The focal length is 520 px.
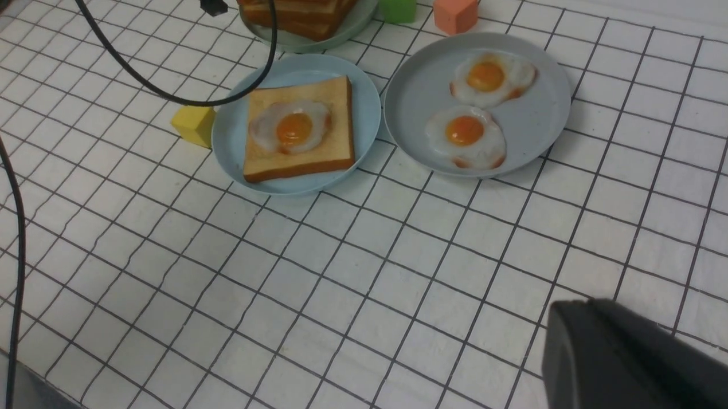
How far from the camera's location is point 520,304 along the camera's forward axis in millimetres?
439

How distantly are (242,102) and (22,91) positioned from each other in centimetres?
33.3

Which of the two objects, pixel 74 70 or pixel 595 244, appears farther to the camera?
pixel 74 70

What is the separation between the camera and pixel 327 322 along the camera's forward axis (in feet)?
1.521

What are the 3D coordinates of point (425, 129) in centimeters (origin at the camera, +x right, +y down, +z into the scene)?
(6.4, -7.9, 54.4)

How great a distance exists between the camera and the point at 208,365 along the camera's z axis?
46.4cm

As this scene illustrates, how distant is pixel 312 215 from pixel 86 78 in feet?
1.292

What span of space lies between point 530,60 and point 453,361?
1.080ft

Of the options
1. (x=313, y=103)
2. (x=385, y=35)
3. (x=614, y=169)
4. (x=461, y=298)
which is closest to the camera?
(x=461, y=298)

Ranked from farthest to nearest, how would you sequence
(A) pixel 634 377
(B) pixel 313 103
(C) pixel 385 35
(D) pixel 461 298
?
(C) pixel 385 35, (B) pixel 313 103, (D) pixel 461 298, (A) pixel 634 377

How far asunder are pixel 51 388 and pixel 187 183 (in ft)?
0.767

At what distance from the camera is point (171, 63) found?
675 millimetres

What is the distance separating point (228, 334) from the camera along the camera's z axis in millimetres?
476

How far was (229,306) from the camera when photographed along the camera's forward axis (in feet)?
1.606

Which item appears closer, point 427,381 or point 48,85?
point 427,381

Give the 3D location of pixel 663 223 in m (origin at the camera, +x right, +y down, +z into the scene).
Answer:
(0.261, 0.017, 0.449)

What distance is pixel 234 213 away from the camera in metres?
0.541

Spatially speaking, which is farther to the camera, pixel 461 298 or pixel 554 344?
pixel 461 298

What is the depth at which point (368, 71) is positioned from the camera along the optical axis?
1.982ft

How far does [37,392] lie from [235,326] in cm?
20.1

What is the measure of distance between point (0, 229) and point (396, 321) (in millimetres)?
462

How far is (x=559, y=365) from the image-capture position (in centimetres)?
8.9

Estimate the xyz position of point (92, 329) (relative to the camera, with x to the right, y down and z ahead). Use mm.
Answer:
(-261, 120, 506)
